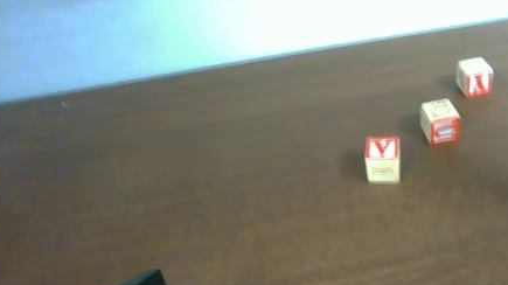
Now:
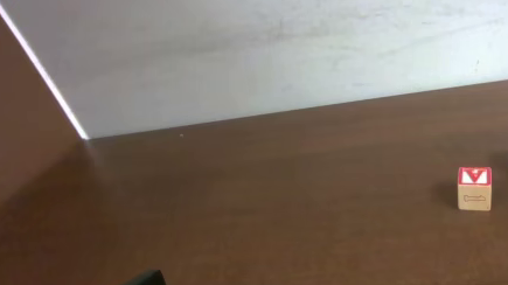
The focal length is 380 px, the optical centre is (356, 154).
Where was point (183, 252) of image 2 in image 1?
[69, 252]
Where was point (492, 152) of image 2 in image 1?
[403, 116]
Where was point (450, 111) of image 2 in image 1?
[364, 69]
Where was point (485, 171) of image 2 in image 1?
[393, 141]
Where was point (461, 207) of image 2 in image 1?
[370, 179]
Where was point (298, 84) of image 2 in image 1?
[197, 41]
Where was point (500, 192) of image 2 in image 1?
[409, 160]
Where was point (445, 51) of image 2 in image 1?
[358, 2]
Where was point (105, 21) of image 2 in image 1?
out of view
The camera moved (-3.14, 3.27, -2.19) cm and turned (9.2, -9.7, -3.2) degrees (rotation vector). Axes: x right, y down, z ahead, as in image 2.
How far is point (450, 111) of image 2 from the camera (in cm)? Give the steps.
In image 1: (364, 69)
Lens distortion: small
With the camera's turn undone = (364, 69) rotated by (-9.2, 9.7, 3.2) degrees = (431, 133)
Shift in y = 133 − 111 = 22 px
Pixels from centre = 133 − 154 = -21 px
Depth = (focal length × move down − pixels from centre × move ahead) ÷ shift = (380 × 3.27 − (-21) × (-2.19)) ÷ 22 = (1242.6 − 45.99) ÷ 22 = 1196.61 ÷ 22 = 54.4 cm
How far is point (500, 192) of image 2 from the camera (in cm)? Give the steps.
In image 1: (409, 160)
Lens distortion: small
With the camera's turn undone = (409, 160) rotated by (-9.2, 9.7, 3.2) degrees = (476, 228)
Shift in y = 228 − 192 = 36 px
Pixels from centre = 228 − 154 = 74 px
Depth = (focal length × move down − pixels from centre × move ahead) ÷ shift = (380 × 3.27 − 74 × (-2.19)) ÷ 36 = (1242.6 − (-162.06)) ÷ 36 = 1404.66 ÷ 36 = 39.0 cm
